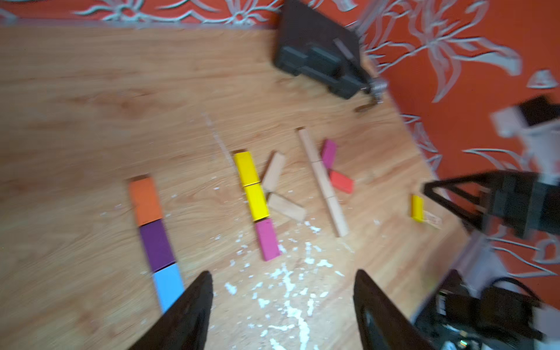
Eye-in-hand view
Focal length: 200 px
Operator: Is it the short yellow block at x=253, y=190 or the purple block at x=152, y=231 that's closer to the camera? Reply in plain English.
Robot: The purple block, I think.
Operator: Say the depth of the light blue block at x=170, y=288. Reply in plain English.
Robot: Roughly 260 mm from the viewpoint.
